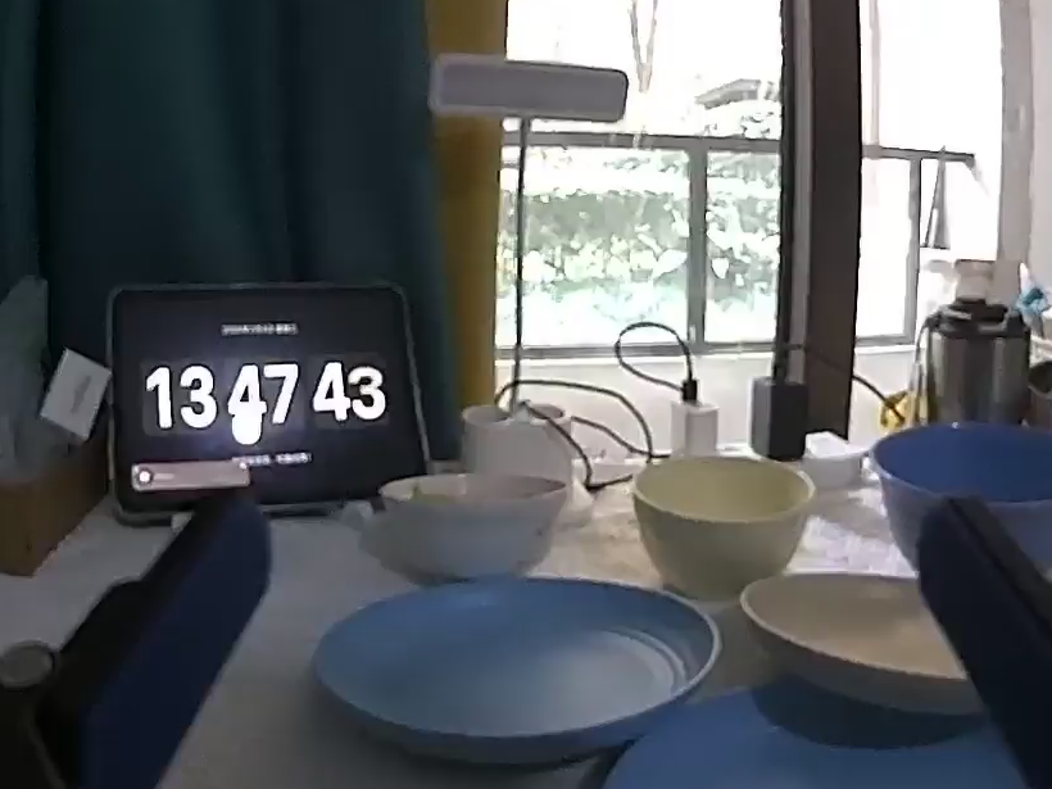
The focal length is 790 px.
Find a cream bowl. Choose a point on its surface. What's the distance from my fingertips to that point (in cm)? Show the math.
Where the fingertips would meet: pixel (584, 484), depth ≈ 13.1 cm
Cream bowl: pixel (744, 497), depth ≈ 53.3 cm
Ahead = object depth - fingertip depth = 53.3 - 13.1 = 40.2 cm
Right of the fingertips ≈ 11.2 cm
Down from the fingertips ≈ 11.8 cm
Distance = √(ahead² + right² + down²) = √(40.2² + 11.2² + 11.8²) = 43.4 cm
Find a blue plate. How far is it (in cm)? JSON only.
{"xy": [474, 671], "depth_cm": 37.0}
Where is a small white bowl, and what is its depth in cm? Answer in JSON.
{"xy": [452, 526], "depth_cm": 43.5}
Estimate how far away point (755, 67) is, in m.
2.135
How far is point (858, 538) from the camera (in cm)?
54.3
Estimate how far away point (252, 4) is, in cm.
58.6
